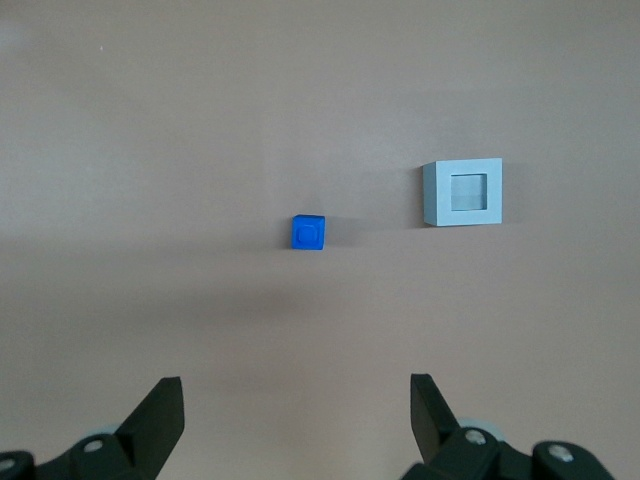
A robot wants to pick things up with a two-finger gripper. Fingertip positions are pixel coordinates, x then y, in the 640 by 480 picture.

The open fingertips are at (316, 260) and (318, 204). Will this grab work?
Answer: Yes

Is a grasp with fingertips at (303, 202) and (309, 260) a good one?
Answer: Yes

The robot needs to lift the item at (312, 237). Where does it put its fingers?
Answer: [[287, 232], [331, 232]]

